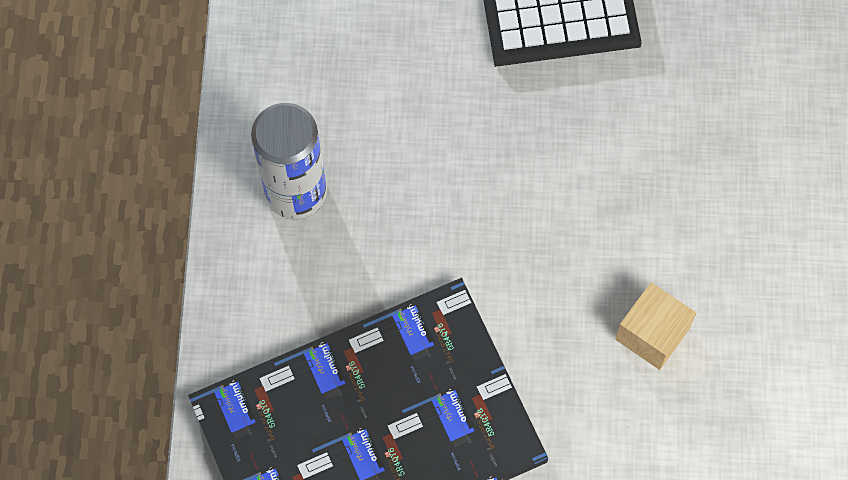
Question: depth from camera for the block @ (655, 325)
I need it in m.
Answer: 1.54 m

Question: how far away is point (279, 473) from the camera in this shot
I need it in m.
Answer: 1.53 m

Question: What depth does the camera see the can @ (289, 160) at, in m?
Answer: 1.50 m

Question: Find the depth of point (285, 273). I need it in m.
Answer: 1.60 m

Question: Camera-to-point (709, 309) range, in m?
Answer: 1.59 m

